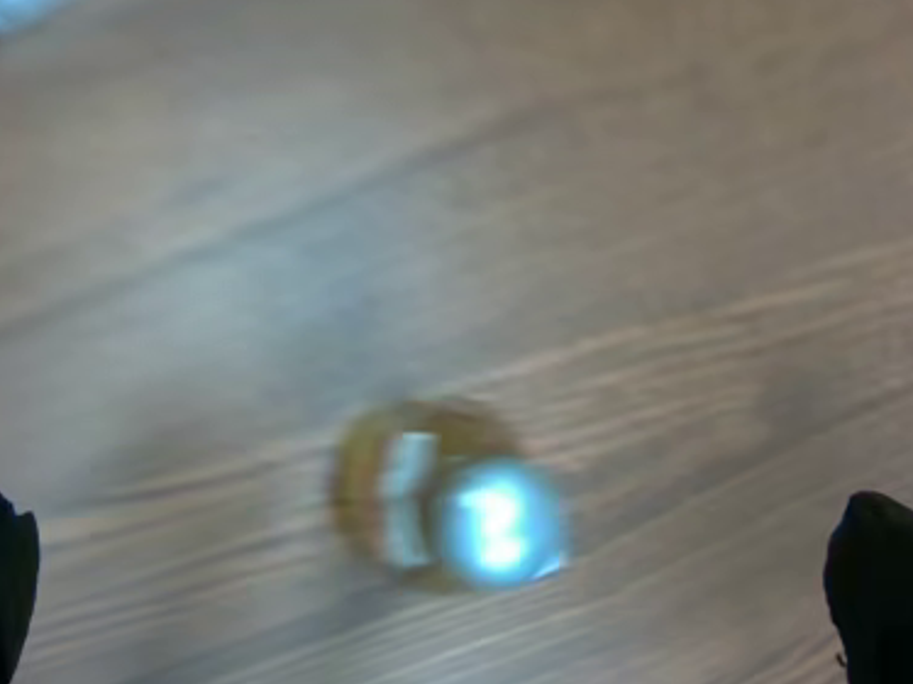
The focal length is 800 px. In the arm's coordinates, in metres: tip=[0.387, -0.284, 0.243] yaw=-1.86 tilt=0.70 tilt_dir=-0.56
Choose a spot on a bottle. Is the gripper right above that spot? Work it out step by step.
Bottle: at (447, 514)
Where the gripper would land: (273, 461)
Gap right in the picture ≈ 0.035 m
Gap up in the picture ≈ -0.007 m
Picture right, in the arm's axes = (cos(yaw), sin(yaw)) = (cos(-1.86), sin(-1.86)) = (-0.285, -0.958)
Picture up, in the arm's axes = (-sin(yaw), cos(yaw)) = (0.958, -0.285)
Move = gap right × picture right + gap up × picture up = 0.035 × (-0.285, -0.958) + (-0.007) × (0.958, -0.285) = (-0.017, -0.032) m
New position = tip + move = (0.387, -0.284) + (-0.017, -0.032) = (0.370, -0.316) m
Length of the move = √((-0.017)² + (-0.032)²) = 0.036 m
Lined up (within 0.02 m)? 0.036 ≥ 0.02, so no
